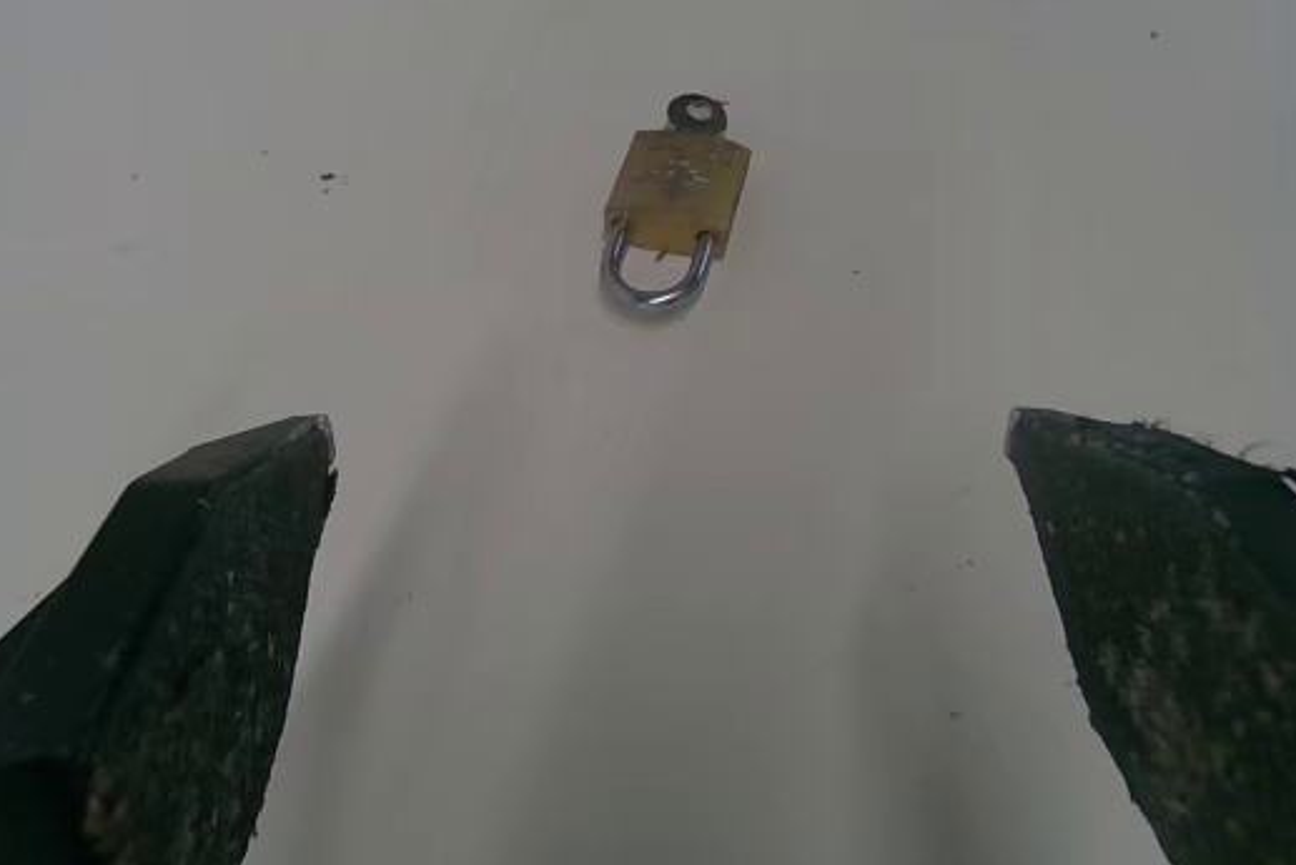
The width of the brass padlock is 0.023m.
